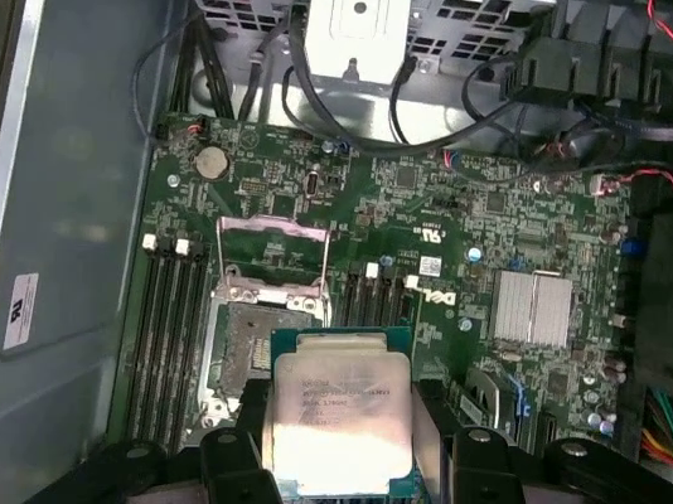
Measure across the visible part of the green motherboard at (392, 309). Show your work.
Physical span ≈ 30.2 cm
Opposite edges: (132, 276), (612, 338)
Span in the image = √((612 − 132)² + (338 − 276)²) = 484 px
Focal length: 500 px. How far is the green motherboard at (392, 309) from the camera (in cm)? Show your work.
Depth = focal length × physical span / span in the image = 500 × 30.2 / 484 = 31.2 cm
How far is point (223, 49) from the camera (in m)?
0.34
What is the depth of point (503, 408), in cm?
23.9
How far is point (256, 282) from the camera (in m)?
0.30
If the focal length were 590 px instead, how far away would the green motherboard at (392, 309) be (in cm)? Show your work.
Depth = focal length × physical span / span in the image = 590 × 30.2 / 484 = 36.8 cm
